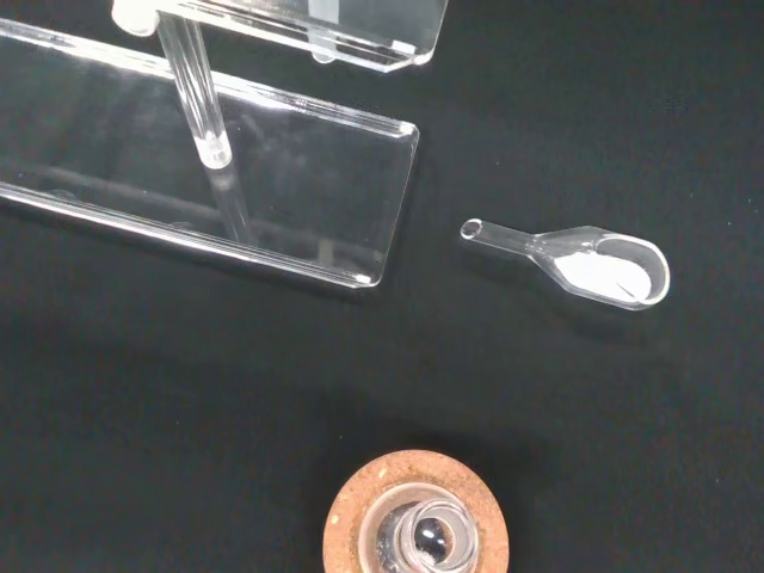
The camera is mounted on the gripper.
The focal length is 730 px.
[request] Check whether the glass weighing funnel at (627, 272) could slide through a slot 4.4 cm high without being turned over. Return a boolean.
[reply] True
